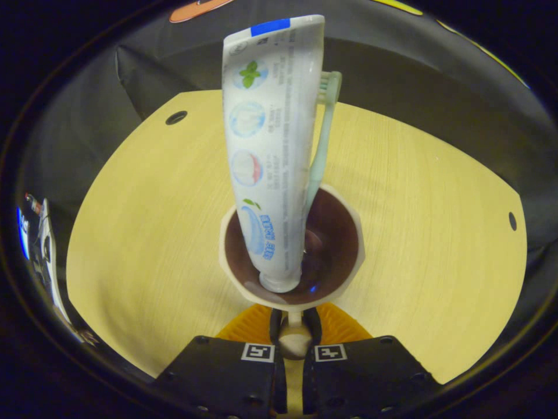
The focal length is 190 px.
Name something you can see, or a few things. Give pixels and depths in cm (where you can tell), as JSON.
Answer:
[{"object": "white toothpaste tube", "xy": [268, 145]}, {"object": "cream cup", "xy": [353, 233]}, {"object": "wooden table", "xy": [154, 233], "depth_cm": 21.5}, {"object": "pale green toothbrush", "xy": [323, 134]}]

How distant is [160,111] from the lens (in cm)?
37.7

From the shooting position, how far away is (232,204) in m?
0.223

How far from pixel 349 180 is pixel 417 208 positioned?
10.1 cm

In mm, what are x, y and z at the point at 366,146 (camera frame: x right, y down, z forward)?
(127, -109, 251)

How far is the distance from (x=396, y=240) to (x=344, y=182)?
10.2 centimetres

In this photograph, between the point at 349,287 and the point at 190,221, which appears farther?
the point at 190,221

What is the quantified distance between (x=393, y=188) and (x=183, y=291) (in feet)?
0.969

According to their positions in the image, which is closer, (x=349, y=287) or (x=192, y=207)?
(x=349, y=287)

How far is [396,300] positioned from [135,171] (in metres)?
0.461

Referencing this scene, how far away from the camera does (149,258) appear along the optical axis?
20.0 centimetres

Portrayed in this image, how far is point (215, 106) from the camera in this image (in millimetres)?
340

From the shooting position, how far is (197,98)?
1.233ft

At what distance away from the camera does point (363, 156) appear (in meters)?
0.243

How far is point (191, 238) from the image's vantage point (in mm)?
208

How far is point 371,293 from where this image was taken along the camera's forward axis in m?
0.163

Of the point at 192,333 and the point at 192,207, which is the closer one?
the point at 192,333

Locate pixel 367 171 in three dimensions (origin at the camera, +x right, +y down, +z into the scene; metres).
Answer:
(0.115, -0.060, 0.231)
